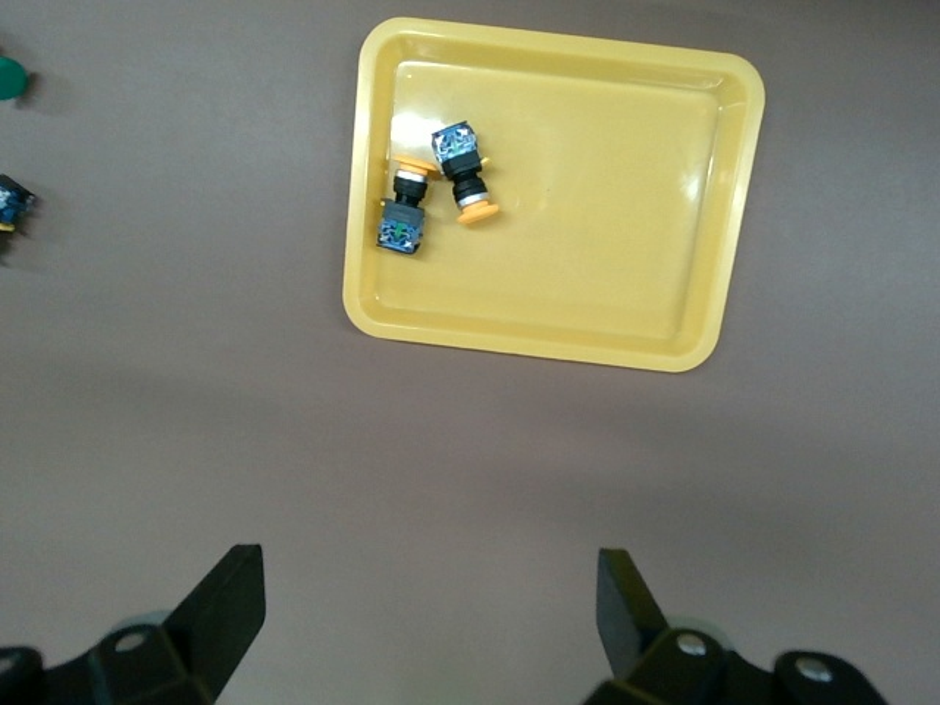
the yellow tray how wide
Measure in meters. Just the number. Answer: 0.337
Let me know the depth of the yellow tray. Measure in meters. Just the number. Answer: 0.497
